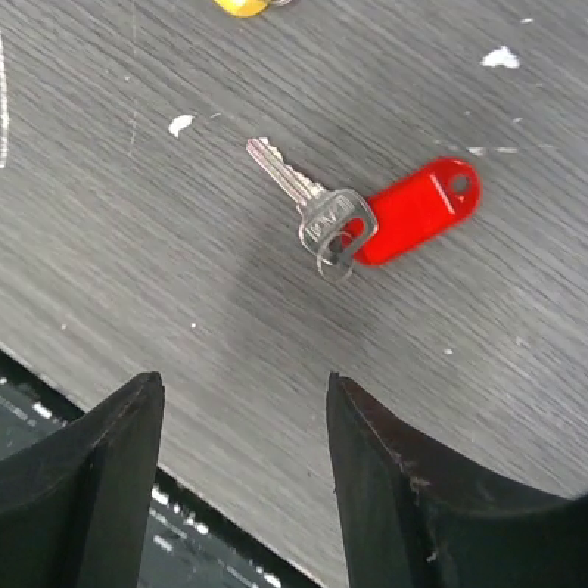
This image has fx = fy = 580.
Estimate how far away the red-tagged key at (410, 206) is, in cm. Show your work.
Actual span ≈ 2.1 cm
Edge pixels: (397, 183), (429, 239)
Apparent span = sqrt((429 - 397)^2 + (239 - 183)^2) = 64 px
Distance = focal length * actual span / apparent span = 580 * 2.1 / 64 = 19.0 cm
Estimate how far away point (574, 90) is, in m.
0.177
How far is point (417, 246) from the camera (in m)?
0.196
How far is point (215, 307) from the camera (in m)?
0.213
